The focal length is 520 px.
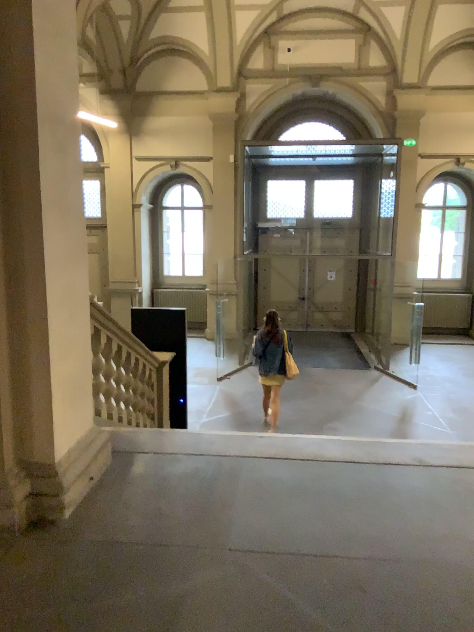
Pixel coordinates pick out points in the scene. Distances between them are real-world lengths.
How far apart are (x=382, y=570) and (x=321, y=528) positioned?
0.39 m

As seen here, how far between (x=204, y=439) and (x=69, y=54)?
8.30 feet

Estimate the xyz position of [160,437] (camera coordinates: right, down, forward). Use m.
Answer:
(-0.56, 0.88, 3.73)

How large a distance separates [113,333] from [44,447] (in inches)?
73.8

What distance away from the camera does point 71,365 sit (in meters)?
2.90

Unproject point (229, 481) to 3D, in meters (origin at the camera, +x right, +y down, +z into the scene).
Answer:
(-0.05, 1.00, 3.09)

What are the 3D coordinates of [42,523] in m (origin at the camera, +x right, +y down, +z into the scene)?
(-1.00, 1.06, 2.64)

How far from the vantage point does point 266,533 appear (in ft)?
8.41

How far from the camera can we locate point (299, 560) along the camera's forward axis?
2.36 meters

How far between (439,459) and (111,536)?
6.87 ft

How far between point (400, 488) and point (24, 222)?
252 centimetres

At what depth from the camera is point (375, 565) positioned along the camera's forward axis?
233 cm

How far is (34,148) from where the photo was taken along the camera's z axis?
2535mm

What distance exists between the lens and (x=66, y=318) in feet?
9.26

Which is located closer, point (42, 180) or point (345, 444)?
point (42, 180)

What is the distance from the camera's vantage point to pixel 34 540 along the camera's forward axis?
250 cm

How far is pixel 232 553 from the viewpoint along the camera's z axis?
2406 mm

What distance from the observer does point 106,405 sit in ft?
15.3

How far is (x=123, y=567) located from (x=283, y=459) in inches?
54.2
